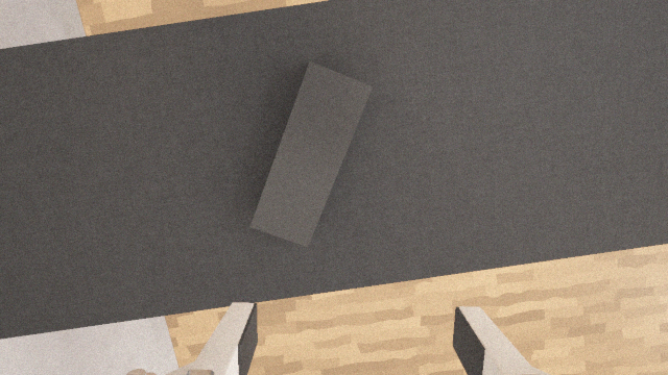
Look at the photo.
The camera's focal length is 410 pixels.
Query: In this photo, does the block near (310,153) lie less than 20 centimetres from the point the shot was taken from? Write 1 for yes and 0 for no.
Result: 0
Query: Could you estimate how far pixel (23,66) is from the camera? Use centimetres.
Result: 32 centimetres.
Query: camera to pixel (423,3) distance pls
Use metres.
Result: 0.31 metres.
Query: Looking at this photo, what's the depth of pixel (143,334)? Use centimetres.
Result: 102 centimetres.
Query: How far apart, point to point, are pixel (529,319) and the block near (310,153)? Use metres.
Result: 0.27 metres.
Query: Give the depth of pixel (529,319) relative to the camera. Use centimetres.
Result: 39 centimetres.
